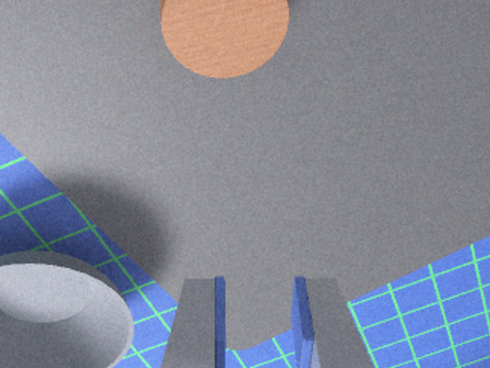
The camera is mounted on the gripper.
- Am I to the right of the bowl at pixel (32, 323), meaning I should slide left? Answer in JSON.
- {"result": true}
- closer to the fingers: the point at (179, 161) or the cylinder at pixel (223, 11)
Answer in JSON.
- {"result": "cylinder at pixel (223, 11)"}
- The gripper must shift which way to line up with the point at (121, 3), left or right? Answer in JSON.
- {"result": "left"}
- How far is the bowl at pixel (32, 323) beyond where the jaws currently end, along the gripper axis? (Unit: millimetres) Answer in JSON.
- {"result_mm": 155}
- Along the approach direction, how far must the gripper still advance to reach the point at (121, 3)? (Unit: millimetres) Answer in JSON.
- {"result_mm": 163}
